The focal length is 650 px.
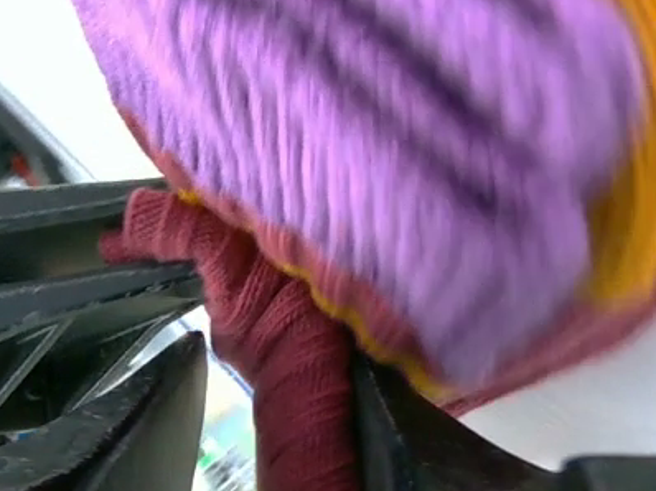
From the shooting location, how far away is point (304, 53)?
0.088 m

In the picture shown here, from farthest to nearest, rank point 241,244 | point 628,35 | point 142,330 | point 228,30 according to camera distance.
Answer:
point 142,330 > point 241,244 > point 228,30 > point 628,35

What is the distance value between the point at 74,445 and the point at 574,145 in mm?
71

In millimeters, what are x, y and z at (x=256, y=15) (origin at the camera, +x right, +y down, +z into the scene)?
(-10, -32, 90)

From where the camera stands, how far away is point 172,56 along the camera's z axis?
9.8 cm

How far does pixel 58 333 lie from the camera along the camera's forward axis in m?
0.132

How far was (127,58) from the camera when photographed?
106 mm

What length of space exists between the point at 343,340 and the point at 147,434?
0.039 meters

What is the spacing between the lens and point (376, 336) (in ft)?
0.356

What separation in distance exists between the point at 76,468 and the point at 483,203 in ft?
0.198

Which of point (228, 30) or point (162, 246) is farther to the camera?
point (162, 246)

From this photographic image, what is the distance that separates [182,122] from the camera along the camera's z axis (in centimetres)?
10.6

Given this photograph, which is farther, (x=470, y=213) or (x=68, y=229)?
(x=68, y=229)

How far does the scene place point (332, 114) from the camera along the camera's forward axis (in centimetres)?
8.9

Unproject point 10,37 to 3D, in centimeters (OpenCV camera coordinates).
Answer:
(-14.8, -9.7, 29.7)

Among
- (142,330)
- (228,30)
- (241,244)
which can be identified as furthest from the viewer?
(142,330)

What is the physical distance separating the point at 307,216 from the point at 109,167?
8.71 inches

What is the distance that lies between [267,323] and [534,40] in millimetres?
67

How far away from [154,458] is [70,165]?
1.000ft

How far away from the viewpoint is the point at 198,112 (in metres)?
0.101

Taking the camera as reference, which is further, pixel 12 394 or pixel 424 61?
pixel 12 394

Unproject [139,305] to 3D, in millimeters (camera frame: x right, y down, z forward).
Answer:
(-38, 12, 130)

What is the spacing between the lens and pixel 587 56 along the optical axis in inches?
2.82
